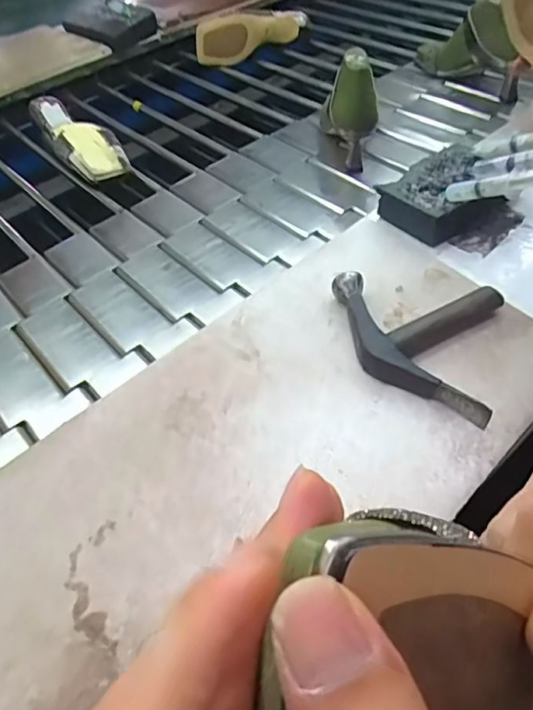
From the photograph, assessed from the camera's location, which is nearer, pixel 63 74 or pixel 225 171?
pixel 225 171

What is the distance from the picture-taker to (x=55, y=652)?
304 millimetres

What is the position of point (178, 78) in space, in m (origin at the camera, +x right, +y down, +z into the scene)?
(-0.166, -0.522, 0.994)

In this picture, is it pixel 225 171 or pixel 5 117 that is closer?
pixel 225 171

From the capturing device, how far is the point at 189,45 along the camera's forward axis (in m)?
1.077

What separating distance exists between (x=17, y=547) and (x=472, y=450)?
0.316m

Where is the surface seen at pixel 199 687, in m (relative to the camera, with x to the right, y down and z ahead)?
(-0.012, 0.059, 0.093)

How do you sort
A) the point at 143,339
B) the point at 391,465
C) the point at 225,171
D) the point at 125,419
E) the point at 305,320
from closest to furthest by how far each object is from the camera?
the point at 391,465
the point at 125,419
the point at 305,320
the point at 143,339
the point at 225,171

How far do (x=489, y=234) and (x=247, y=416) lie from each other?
0.995 ft

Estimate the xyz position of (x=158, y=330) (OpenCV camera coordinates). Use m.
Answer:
(-0.112, -0.025, 0.544)

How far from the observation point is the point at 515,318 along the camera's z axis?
44.7 centimetres

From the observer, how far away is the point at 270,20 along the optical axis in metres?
0.989

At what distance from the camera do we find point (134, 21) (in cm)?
101.1

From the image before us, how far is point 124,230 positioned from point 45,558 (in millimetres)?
444

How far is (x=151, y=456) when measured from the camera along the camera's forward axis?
385mm

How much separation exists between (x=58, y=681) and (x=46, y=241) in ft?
2.891

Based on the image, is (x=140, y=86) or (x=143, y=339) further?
(x=140, y=86)

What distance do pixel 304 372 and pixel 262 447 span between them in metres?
0.077

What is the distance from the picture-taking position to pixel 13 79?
885 millimetres

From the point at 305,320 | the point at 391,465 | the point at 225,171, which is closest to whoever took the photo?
the point at 391,465

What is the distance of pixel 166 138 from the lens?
857mm

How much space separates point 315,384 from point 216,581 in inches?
12.54

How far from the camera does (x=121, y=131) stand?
87.1cm
